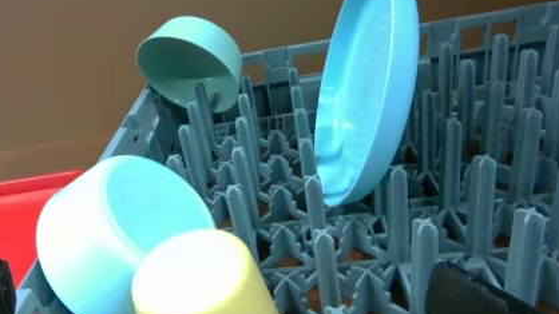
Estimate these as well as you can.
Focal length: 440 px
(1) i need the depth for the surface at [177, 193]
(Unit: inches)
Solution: 11.6 inches.
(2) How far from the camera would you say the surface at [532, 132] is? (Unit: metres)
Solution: 0.344 metres.
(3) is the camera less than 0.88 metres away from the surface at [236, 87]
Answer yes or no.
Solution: Yes.
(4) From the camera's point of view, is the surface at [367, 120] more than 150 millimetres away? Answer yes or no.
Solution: Yes.
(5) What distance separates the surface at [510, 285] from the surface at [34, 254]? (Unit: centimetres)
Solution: 38.7 centimetres.
